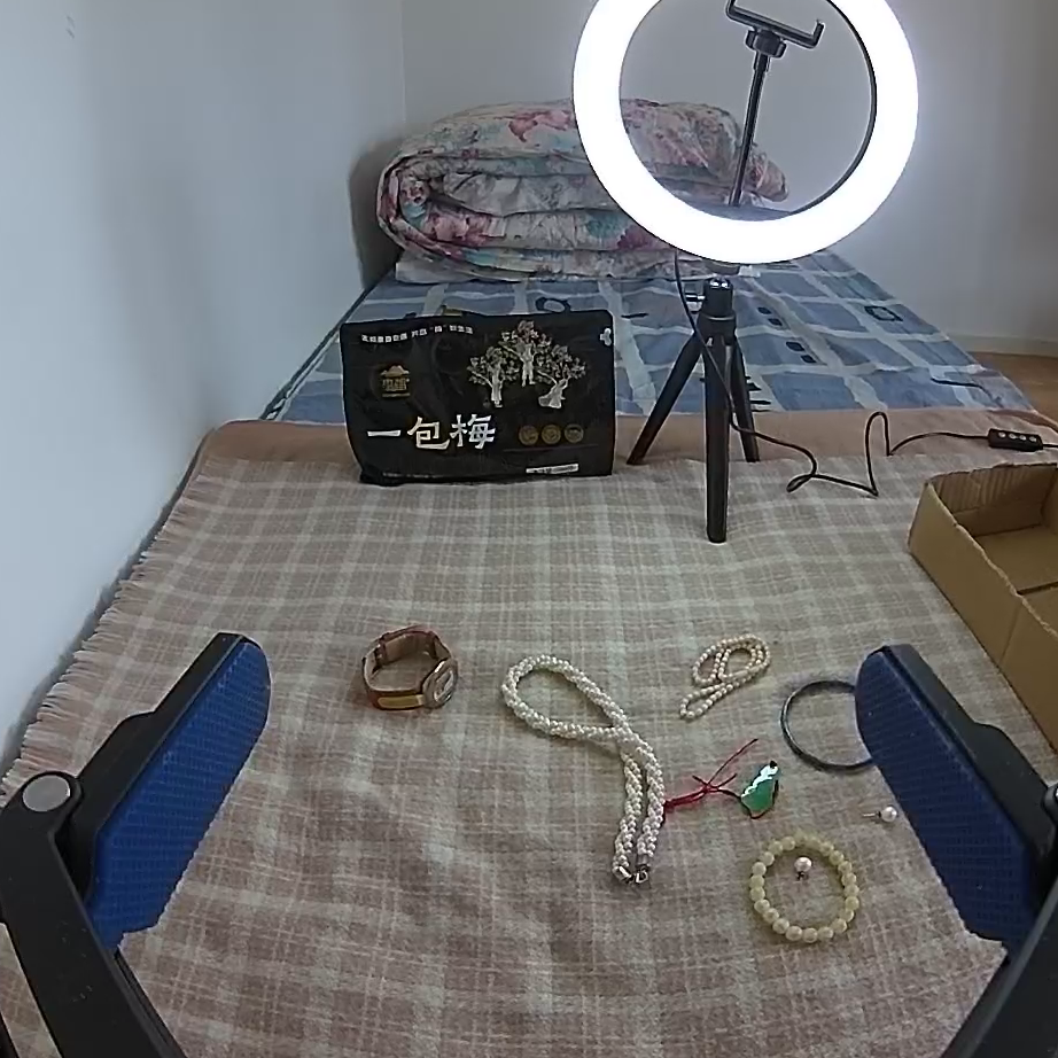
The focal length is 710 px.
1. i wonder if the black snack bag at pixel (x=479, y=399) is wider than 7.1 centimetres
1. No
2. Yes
2
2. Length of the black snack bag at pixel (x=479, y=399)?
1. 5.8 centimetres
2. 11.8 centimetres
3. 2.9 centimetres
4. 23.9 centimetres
4
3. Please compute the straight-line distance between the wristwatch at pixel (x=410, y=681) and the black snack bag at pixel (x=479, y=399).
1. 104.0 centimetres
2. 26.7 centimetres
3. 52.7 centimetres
2
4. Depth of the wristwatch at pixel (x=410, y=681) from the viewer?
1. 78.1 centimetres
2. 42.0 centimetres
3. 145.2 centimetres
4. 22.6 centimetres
2
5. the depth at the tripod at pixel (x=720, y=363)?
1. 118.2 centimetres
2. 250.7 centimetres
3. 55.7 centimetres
3
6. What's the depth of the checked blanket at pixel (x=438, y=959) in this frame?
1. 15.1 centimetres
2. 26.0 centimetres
2
